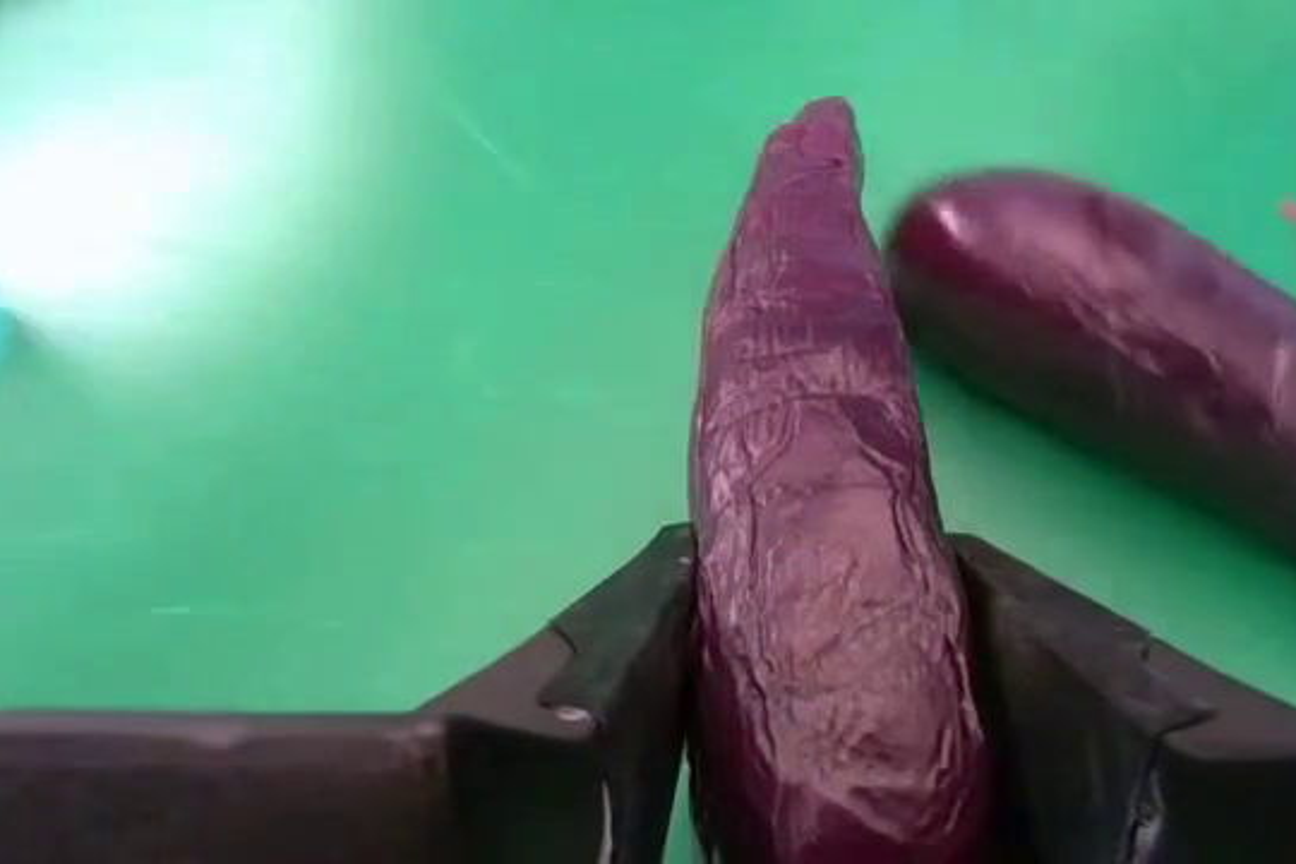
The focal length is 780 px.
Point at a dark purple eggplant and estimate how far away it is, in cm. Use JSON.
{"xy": [836, 735], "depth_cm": 7.5}
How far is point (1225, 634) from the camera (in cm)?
14.3
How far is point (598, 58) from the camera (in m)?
0.241
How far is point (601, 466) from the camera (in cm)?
16.6
